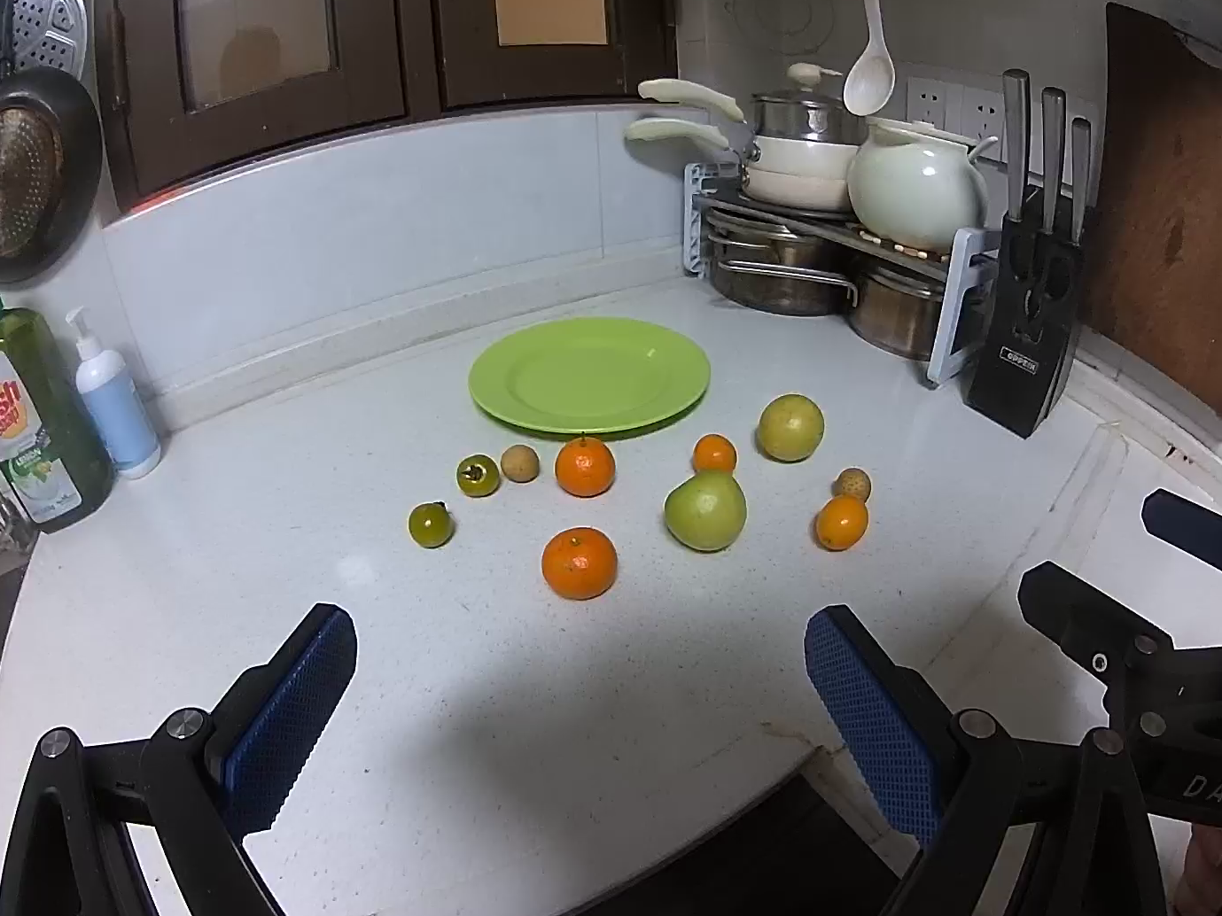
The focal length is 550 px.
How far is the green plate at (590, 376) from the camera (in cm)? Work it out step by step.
Real size: about 21.9 cm
Opposite edges: (468, 377), (710, 377)
Apparent size = 710 - 468 = 242 px
Depth = focal length * real size / apparent size = 550 * 21.9 / 242 = 49.8 cm
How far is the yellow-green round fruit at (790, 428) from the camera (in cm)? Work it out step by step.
Real size: about 5.2 cm
Opposite edges: (779, 462), (802, 395)
Apparent size = sqrt((802 - 779)^2 + (462 - 395)^2) = 71 px
Depth = focal length * real size / apparent size = 550 * 5.2 / 71 = 40.3 cm
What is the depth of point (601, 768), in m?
0.223
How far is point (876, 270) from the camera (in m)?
0.519
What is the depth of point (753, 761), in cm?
21.8
